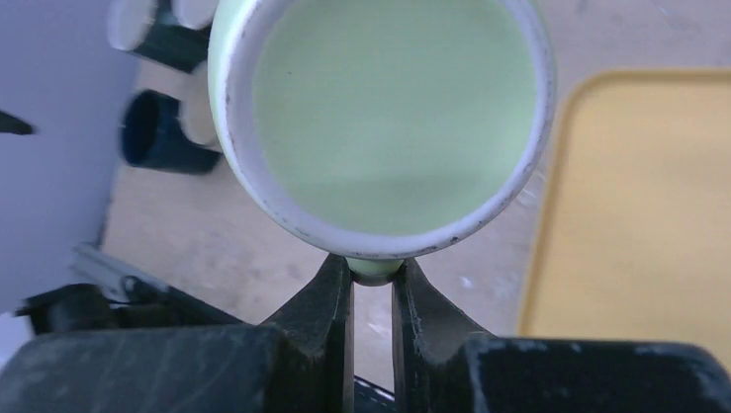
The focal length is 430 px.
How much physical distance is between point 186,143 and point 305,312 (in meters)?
0.44

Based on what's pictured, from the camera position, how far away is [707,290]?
0.823ft

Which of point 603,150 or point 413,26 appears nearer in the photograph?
point 413,26

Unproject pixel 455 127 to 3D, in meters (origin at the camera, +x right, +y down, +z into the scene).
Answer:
(0.017, -0.015, 0.079)

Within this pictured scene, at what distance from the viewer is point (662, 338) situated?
0.26 metres

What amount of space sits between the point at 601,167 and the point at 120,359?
31.8cm

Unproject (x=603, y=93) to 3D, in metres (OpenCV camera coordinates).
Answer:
(0.168, -0.080, 0.295)

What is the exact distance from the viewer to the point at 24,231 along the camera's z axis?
2.104ft

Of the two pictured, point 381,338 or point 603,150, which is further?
point 381,338

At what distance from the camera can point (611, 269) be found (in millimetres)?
281

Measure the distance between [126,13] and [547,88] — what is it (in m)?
0.53

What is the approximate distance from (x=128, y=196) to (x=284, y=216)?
653 millimetres

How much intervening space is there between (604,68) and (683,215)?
114mm

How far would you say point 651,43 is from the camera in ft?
0.93

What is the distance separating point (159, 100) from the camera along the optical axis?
0.47 m

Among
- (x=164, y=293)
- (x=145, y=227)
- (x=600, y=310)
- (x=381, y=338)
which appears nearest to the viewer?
(x=600, y=310)

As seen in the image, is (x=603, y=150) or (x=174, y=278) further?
(x=174, y=278)

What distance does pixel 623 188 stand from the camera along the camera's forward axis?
0.28 meters

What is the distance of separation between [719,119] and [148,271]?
0.63 metres

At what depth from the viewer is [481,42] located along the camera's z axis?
0.240 ft

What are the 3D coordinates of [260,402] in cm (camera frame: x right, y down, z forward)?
(-0.9, 1.7, 3.7)

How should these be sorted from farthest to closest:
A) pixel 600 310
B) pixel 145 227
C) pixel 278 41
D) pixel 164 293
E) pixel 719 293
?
pixel 145 227 > pixel 164 293 > pixel 600 310 > pixel 719 293 > pixel 278 41

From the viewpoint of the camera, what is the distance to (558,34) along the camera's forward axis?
0.32m
